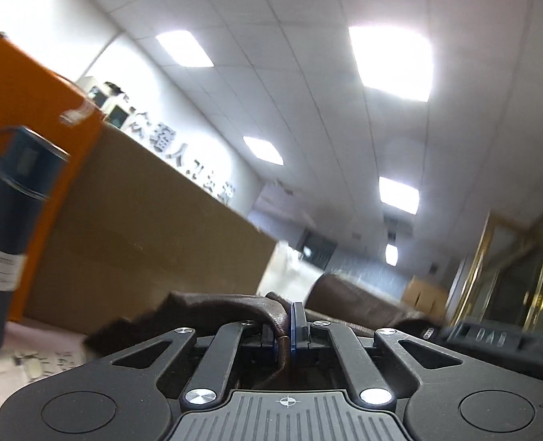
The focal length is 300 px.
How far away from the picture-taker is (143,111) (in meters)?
3.761

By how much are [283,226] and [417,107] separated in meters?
3.809

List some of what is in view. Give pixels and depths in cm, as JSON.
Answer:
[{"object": "brown cardboard panel", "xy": [148, 233], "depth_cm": 40.1}]

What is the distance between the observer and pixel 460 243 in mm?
3967

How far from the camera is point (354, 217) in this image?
5330mm

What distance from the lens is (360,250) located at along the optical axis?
5.464m

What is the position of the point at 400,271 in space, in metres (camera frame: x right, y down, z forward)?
(2.424, 0.950, 5.234)

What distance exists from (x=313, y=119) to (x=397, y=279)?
11.575ft

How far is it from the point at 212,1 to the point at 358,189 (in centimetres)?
324.2

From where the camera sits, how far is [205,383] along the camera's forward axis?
63 millimetres

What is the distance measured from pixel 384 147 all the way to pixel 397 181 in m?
0.636

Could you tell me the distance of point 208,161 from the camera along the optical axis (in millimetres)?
4913

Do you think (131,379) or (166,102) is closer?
(131,379)

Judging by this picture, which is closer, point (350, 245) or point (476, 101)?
point (476, 101)

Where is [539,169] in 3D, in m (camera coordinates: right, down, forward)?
(2.268, -0.485, 1.768)

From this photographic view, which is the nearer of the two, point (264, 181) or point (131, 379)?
point (131, 379)

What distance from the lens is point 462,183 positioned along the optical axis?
271.1cm

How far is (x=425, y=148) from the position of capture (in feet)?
8.562
